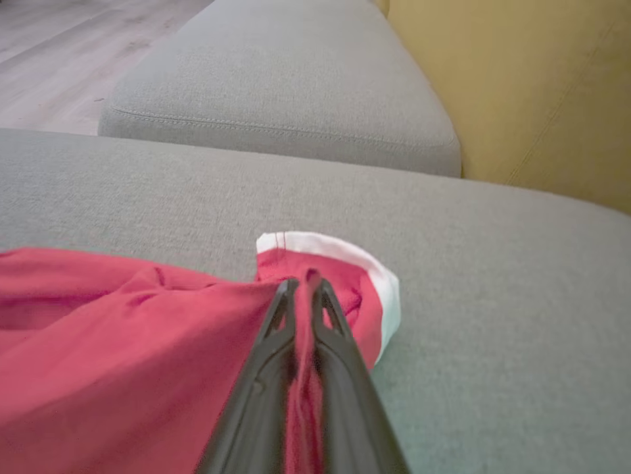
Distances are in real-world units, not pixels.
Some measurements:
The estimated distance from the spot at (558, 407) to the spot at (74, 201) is 13.3 in.
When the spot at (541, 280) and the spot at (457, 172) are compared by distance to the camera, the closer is the spot at (541, 280).
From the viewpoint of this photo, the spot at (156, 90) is 18.3 in away.
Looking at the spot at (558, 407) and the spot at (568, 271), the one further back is the spot at (568, 271).
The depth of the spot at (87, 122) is 41.8 in.
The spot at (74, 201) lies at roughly 9.2 in from the camera.
